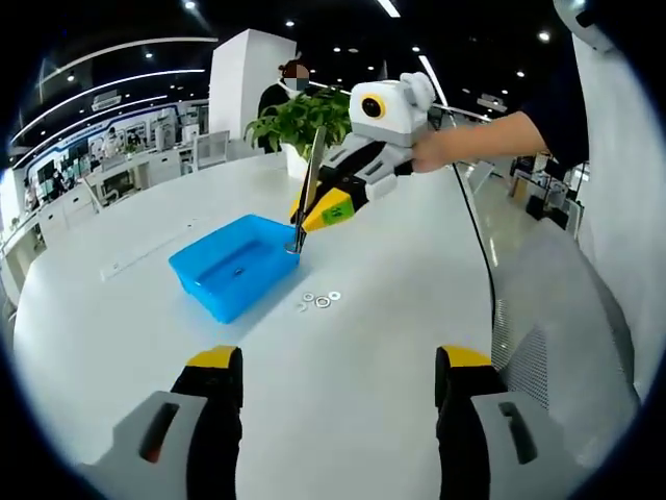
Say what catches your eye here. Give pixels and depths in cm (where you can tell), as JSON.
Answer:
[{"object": "person", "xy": [295, 84]}, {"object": "mesh chair", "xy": [551, 345]}, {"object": "washers", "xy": [319, 301], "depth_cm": 27.3}, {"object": "container", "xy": [234, 265], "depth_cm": 31.3}]

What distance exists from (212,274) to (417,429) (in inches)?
12.72

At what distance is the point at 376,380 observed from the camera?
18.6 centimetres

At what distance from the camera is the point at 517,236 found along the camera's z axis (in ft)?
7.968

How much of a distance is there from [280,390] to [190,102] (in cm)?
626.0

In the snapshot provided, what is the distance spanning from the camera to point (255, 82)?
2308mm

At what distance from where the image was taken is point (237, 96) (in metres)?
2.277

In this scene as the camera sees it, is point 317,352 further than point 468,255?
No

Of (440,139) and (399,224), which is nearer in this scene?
(440,139)

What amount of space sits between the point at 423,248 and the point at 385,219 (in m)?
0.129

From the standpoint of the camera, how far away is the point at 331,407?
0.160m

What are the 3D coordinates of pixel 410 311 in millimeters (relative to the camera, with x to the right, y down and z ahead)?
(95, 78, 265)

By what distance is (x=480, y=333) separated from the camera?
9.10 inches

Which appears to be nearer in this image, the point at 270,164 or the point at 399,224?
the point at 399,224

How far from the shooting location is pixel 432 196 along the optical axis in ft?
2.359

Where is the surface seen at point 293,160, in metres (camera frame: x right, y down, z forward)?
(-0.152, -0.318, 0.720)

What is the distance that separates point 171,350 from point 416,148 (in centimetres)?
35.8

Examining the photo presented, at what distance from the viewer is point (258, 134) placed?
58.3cm
